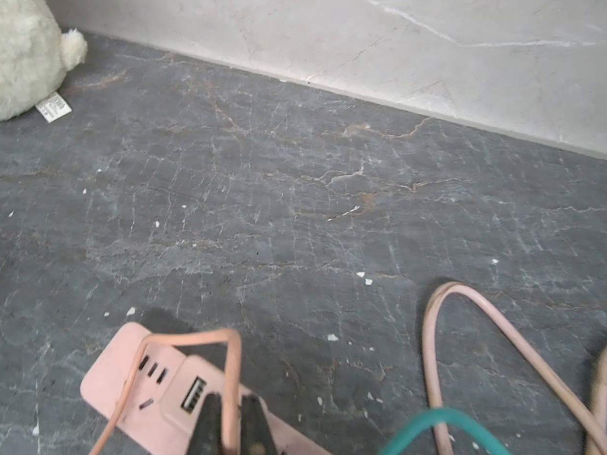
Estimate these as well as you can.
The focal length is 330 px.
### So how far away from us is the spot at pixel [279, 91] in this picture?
I'd say 0.367 m.

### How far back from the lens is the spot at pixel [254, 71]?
0.388 m, roughly.

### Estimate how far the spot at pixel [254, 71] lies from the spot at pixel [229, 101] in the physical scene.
Roughly 0.070 m.

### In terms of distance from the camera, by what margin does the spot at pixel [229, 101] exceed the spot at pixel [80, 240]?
Depth difference is 0.120 m.

